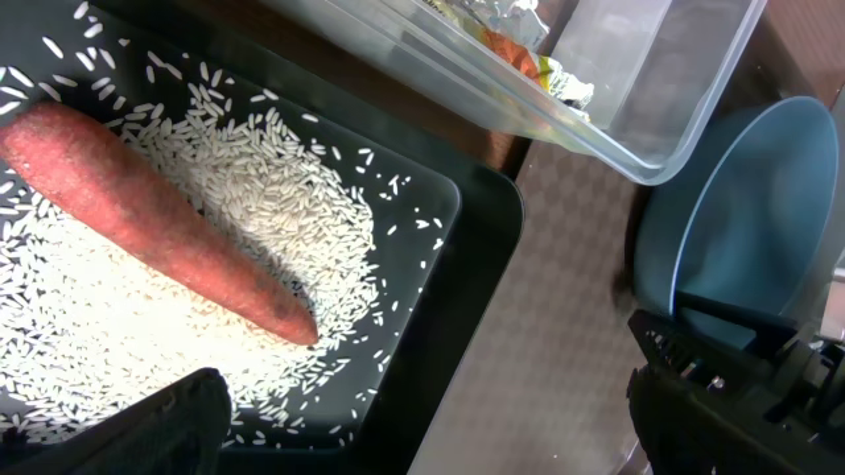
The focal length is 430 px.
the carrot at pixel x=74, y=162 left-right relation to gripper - left
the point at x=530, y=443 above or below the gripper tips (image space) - below
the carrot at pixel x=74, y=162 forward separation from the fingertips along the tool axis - 0.05 m
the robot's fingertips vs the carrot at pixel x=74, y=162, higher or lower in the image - lower
